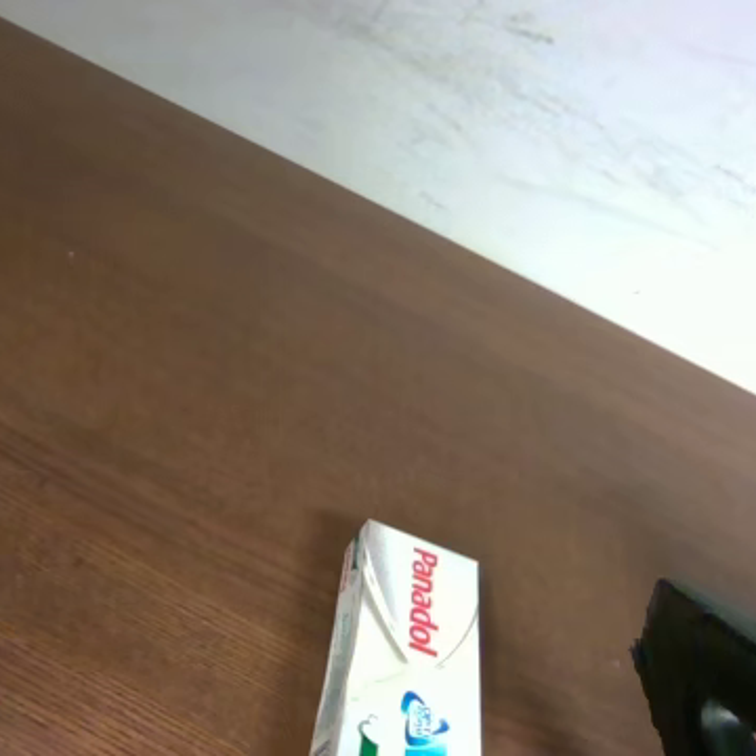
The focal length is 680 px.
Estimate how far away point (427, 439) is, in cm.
38.2
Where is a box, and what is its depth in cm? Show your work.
Position in the image: (404, 660)
Edge pixels: (332, 638), (477, 638)
Size in the image = 477 − 332 = 145 px
Actual size ≈ 5.4 cm
Depth = focal length × actual size / size in the image = 680 × 5.4 / 145 = 25.3 cm
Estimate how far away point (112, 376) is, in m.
0.330
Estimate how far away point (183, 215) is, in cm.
47.1
